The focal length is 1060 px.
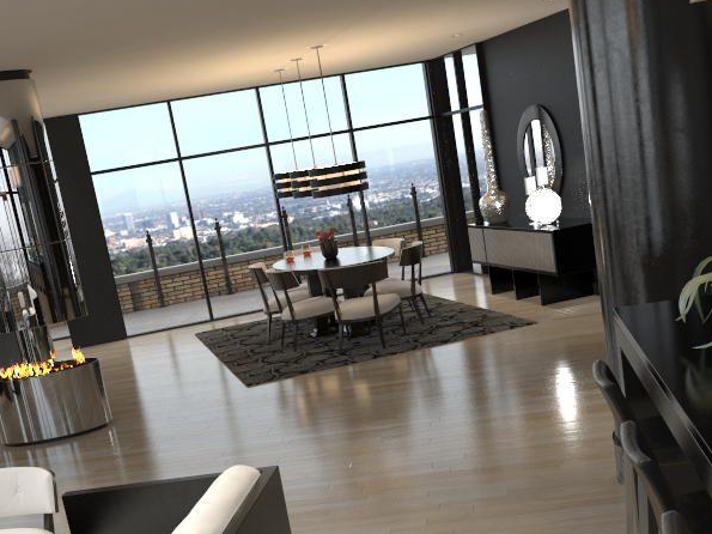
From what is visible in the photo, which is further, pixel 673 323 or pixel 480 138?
pixel 480 138

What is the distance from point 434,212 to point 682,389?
11.6 metres

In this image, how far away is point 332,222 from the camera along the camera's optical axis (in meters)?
13.9

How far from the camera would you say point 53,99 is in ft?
35.3

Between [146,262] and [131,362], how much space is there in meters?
2.24

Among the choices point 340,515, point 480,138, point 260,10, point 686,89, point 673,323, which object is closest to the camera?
point 673,323

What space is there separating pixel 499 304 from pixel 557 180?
1.39 metres

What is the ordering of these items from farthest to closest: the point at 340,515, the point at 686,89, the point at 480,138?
the point at 480,138, the point at 340,515, the point at 686,89

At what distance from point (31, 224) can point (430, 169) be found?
709 centimetres

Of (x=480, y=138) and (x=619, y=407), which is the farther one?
(x=480, y=138)

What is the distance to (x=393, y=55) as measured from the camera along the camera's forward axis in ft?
40.7

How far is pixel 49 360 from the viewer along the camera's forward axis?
8478 mm

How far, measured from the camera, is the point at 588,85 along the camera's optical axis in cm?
481

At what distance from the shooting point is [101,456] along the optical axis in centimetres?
737

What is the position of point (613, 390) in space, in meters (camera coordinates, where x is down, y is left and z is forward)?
(0.38, -0.80, 3.24)

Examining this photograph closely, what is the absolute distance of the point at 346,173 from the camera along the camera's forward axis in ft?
32.5

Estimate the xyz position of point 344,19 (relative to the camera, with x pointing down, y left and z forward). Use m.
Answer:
(-1.84, 0.09, 8.35)

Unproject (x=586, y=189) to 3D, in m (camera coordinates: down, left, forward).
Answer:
(-0.74, -2.26, 10.56)

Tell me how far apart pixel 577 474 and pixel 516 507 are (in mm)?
494

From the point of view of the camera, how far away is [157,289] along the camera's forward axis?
13361 mm

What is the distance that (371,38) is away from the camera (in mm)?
10126

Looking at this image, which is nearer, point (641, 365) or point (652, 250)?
point (641, 365)

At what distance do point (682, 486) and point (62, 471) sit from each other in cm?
467
